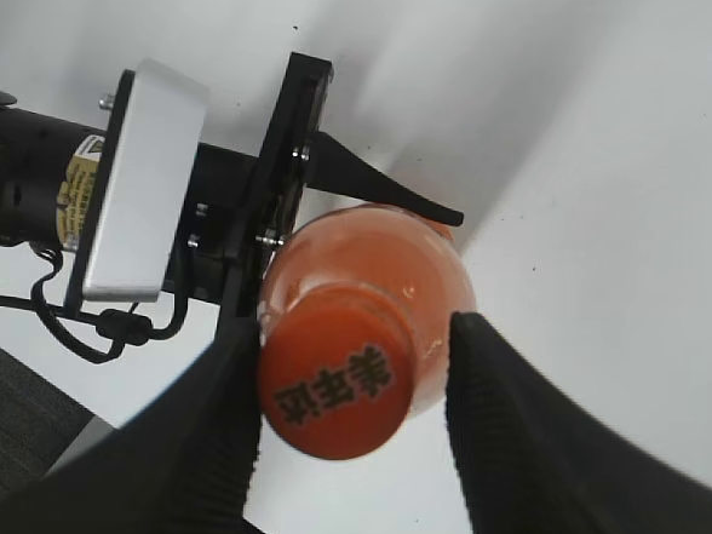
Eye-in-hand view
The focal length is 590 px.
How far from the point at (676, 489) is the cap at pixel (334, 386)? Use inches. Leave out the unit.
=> 2.2
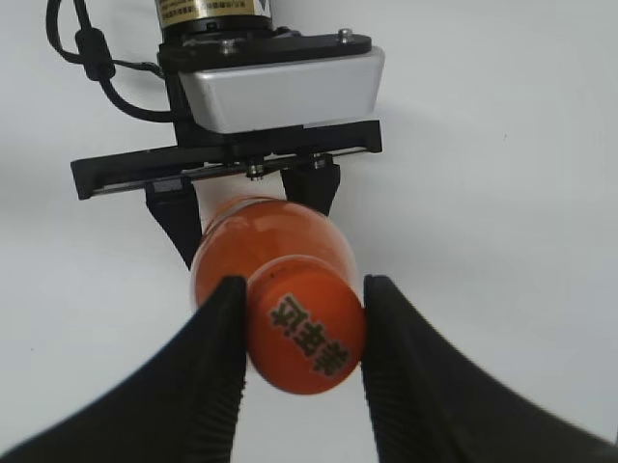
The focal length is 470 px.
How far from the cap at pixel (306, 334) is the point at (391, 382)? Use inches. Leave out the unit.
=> 0.9
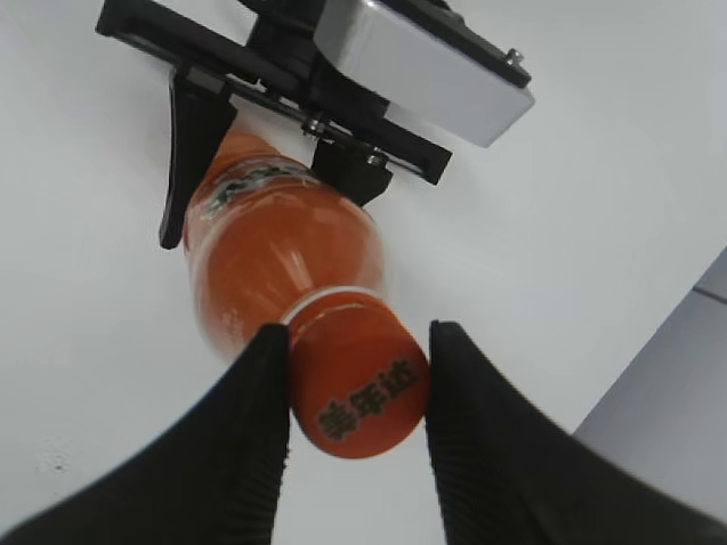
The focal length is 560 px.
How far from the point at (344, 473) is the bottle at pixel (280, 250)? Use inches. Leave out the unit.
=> 12.0
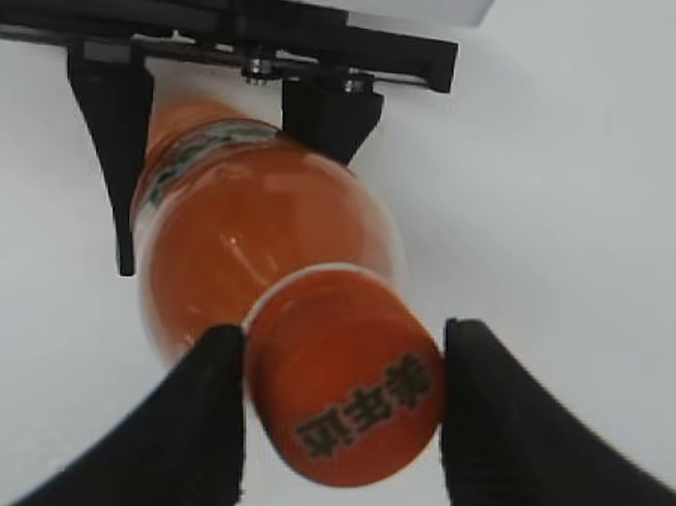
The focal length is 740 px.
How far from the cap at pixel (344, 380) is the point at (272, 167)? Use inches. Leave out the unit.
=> 2.9
